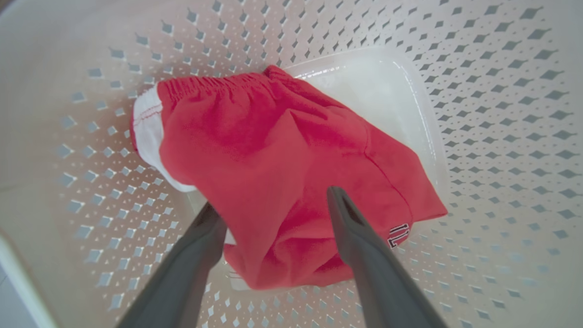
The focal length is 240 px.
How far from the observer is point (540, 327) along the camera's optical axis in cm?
12.1

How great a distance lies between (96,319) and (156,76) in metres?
0.122

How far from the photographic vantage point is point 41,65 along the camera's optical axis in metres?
0.079

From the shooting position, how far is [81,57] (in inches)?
3.56

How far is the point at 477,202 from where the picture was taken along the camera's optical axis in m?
0.192

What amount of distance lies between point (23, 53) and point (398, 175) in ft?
0.620

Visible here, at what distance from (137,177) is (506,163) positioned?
0.256 metres

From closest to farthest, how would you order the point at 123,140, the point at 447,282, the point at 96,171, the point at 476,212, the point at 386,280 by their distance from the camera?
the point at 386,280 → the point at 96,171 → the point at 123,140 → the point at 447,282 → the point at 476,212

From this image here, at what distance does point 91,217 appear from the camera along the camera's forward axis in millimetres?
114

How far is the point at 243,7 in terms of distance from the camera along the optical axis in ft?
0.380

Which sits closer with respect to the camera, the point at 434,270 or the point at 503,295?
the point at 503,295

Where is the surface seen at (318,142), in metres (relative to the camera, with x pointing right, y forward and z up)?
(0.015, 0.142, 0.012)

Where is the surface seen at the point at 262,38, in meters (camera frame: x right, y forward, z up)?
(-0.018, 0.152, 0.080)

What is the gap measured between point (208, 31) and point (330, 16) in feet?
0.273

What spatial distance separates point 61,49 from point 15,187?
0.175ft

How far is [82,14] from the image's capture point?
0.248 feet

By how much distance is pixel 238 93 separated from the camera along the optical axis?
12.4 centimetres

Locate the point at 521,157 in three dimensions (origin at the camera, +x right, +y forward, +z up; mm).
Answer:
(155, 162, 4)

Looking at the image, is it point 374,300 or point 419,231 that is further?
point 419,231

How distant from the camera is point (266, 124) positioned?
123 mm

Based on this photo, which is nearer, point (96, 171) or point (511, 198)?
point (96, 171)

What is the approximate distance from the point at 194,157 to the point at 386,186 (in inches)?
4.74

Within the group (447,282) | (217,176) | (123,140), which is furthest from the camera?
(447,282)
